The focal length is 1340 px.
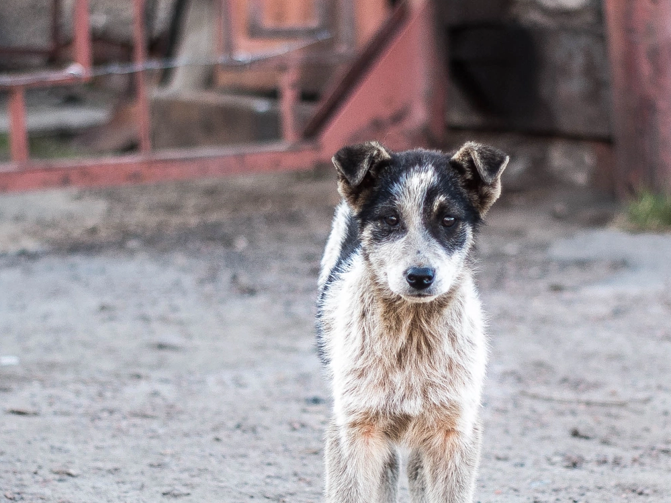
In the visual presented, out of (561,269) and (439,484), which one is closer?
(439,484)

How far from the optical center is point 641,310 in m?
6.35

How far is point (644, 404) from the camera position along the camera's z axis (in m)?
5.10

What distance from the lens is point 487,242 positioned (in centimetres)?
780

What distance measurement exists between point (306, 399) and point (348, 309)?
165cm

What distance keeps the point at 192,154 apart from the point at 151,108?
258 cm

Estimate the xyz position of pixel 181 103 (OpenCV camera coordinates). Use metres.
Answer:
(-1.22, -1.17, 10.68)

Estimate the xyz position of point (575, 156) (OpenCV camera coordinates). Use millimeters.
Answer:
(1564, -622, 8676)

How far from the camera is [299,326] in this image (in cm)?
620

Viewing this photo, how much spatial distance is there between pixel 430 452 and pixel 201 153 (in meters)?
5.34

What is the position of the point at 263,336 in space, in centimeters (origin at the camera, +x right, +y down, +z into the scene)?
(-32, 38, 603)

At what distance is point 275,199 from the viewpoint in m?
9.32

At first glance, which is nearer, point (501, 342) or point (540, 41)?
point (501, 342)

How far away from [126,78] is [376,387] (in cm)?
976

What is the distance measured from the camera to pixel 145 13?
1263cm

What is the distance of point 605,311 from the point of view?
6361 millimetres

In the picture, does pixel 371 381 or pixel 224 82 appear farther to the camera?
pixel 224 82

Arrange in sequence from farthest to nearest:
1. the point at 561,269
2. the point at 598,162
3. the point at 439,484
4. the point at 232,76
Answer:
1. the point at 232,76
2. the point at 598,162
3. the point at 561,269
4. the point at 439,484

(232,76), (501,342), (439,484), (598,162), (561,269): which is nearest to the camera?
(439,484)

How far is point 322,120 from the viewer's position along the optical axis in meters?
9.07

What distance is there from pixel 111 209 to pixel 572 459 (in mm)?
5254

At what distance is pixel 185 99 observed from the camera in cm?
1064

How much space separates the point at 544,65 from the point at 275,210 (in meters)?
1.99
